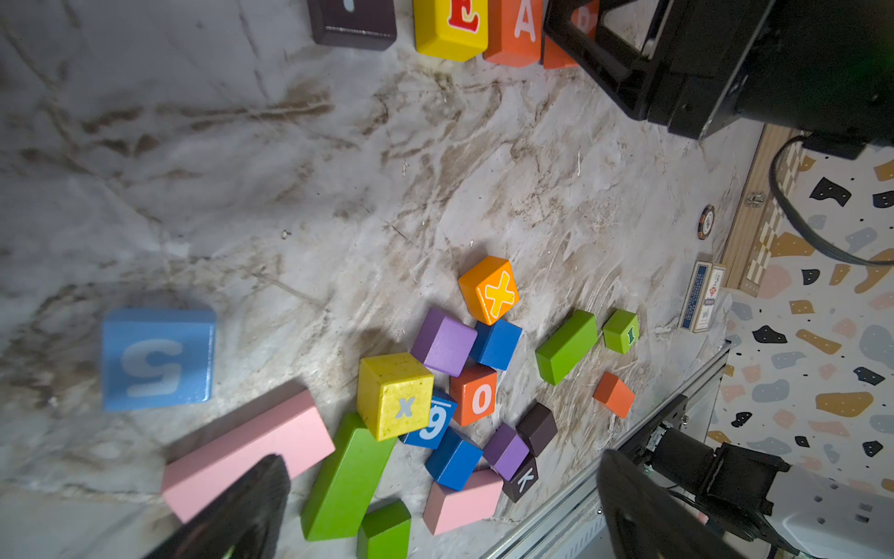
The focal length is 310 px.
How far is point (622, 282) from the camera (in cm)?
31.2
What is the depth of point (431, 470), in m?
0.210
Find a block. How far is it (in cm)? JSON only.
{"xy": [156, 342], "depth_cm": 10.8}
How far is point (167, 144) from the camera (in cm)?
11.0
